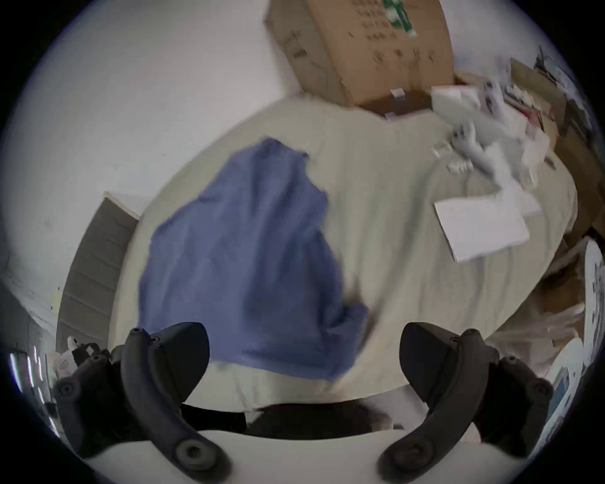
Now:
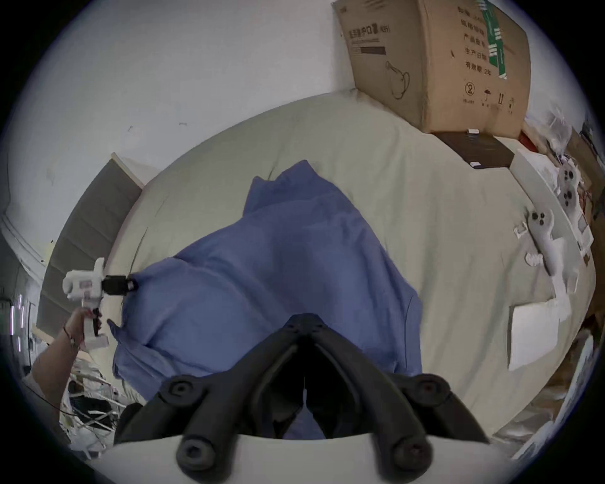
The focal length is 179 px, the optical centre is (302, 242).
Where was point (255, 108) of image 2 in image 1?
[222, 127]
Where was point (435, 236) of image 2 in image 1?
[345, 172]
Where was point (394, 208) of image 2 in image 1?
[314, 165]
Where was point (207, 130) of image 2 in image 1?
[185, 154]
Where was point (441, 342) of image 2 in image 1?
[357, 238]
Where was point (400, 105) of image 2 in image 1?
[330, 92]
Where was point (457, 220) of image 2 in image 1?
[366, 157]
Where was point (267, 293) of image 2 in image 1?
[233, 242]
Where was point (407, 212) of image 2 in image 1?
[324, 164]
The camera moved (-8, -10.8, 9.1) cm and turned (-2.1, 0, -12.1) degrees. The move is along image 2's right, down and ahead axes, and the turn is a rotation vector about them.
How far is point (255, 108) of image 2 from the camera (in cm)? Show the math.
Same point in image 1: (222, 127)
Lens distortion: too large to triangulate
Depth ~ 72.8 cm
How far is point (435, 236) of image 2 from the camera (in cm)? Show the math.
Same point in image 1: (345, 172)
Lens distortion: too large to triangulate
Depth ~ 20.0 cm
